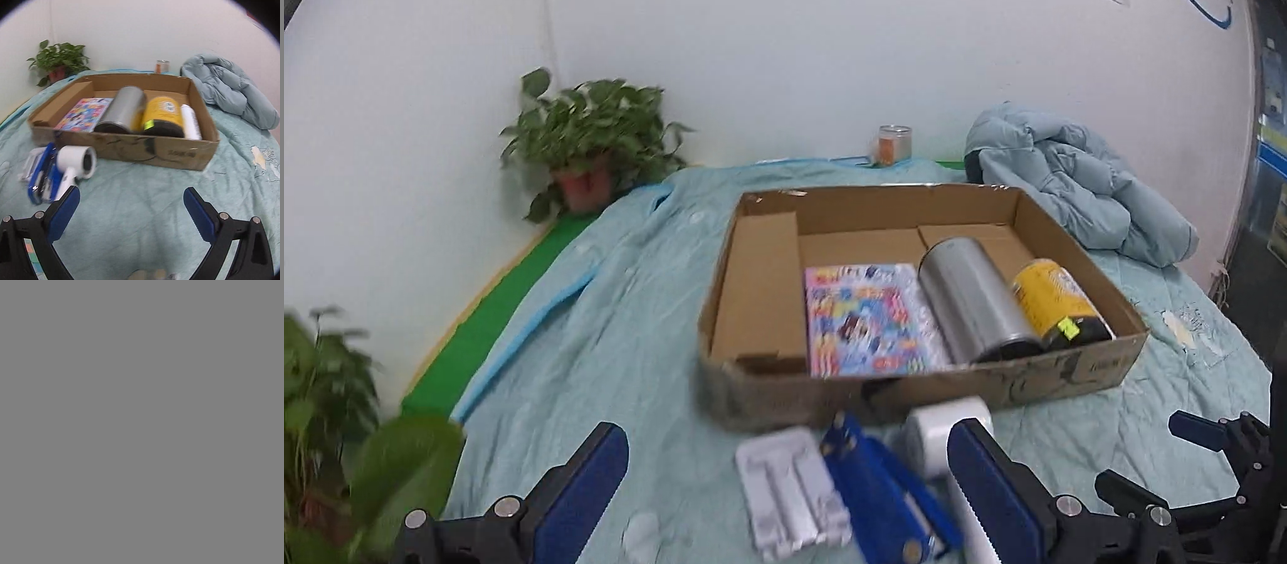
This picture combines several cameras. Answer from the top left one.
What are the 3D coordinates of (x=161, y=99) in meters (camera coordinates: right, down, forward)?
(0.043, -0.081, 0.255)

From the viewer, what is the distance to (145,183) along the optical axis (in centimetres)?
21.6

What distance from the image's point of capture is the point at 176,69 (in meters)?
0.815

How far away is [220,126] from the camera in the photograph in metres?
0.308

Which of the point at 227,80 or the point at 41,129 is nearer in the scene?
the point at 41,129

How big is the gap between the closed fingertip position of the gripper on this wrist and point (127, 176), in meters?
0.105

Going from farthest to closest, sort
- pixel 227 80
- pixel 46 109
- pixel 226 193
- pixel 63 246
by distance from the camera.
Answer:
pixel 227 80
pixel 46 109
pixel 226 193
pixel 63 246

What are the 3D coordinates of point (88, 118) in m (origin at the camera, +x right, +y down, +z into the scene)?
(-0.125, -0.054, 0.306)

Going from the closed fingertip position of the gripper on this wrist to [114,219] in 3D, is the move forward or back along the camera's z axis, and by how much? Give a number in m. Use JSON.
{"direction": "forward", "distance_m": 0.042}

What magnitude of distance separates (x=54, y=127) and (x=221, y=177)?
0.399 meters

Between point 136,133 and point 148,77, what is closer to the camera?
point 136,133

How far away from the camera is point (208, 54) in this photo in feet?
1.295

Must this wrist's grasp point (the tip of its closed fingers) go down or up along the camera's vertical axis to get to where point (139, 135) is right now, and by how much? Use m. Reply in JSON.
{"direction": "up", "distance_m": 0.051}

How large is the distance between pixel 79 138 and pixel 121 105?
0.104 metres

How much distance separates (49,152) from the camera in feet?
0.739

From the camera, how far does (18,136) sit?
316mm

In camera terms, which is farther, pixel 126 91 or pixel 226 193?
pixel 126 91

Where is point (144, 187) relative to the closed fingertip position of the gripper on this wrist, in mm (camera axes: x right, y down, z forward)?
(16, 33, 84)

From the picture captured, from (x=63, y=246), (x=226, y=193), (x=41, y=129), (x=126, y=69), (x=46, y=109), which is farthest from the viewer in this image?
(x=126, y=69)

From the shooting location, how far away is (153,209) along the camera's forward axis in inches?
7.06

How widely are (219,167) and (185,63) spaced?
1.555 feet

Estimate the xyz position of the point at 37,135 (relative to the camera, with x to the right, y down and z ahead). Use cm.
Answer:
(-25.2, -1.7, 25.3)

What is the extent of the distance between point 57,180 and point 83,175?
0.055 metres

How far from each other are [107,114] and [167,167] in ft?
0.483

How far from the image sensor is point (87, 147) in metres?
0.216

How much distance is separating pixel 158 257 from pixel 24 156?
1.275ft

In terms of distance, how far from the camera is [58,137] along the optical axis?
240 mm
